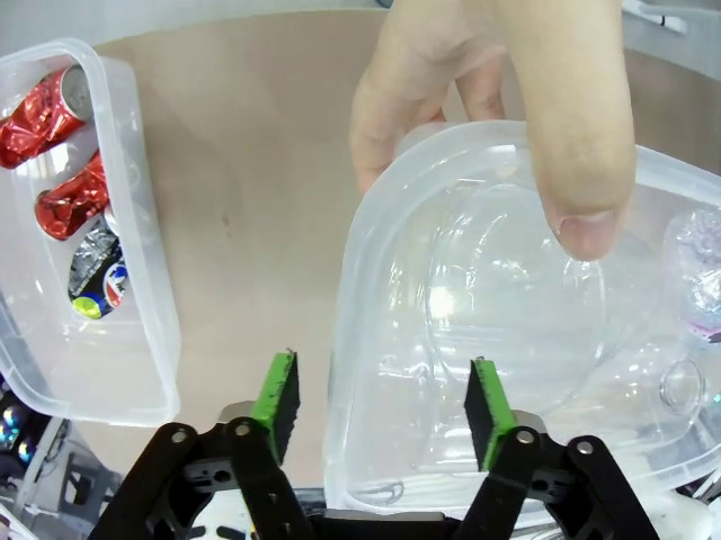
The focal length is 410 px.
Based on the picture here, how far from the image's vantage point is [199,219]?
0.340 m

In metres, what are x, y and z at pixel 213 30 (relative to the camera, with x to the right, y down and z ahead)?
(-0.114, -0.189, 0.262)

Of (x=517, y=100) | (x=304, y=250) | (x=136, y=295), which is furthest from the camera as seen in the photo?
(x=304, y=250)

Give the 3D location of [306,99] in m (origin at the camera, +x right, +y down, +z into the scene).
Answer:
(-0.042, -0.138, 0.297)

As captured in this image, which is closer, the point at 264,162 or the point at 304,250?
the point at 264,162

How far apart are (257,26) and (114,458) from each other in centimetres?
63.4

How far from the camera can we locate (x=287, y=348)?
41.9cm

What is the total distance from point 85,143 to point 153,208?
93mm

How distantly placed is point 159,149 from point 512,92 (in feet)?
0.977

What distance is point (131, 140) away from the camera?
27.7 centimetres

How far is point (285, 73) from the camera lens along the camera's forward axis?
11.21 inches

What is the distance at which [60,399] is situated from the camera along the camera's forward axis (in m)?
0.332

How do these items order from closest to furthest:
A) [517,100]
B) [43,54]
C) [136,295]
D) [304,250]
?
[43,54] → [136,295] → [517,100] → [304,250]

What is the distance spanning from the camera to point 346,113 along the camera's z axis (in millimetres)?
304

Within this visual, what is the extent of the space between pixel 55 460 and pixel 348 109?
2.148 meters

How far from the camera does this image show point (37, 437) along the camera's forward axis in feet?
4.647

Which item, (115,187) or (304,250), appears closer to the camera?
(115,187)

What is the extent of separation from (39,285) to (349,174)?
36.4 cm

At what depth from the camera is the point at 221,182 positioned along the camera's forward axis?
326 millimetres

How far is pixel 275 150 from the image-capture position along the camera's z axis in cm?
31.6

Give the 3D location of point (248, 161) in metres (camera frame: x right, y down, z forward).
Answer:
(-0.092, -0.094, 0.318)

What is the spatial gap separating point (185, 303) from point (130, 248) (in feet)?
0.458

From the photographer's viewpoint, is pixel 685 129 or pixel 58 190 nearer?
pixel 58 190
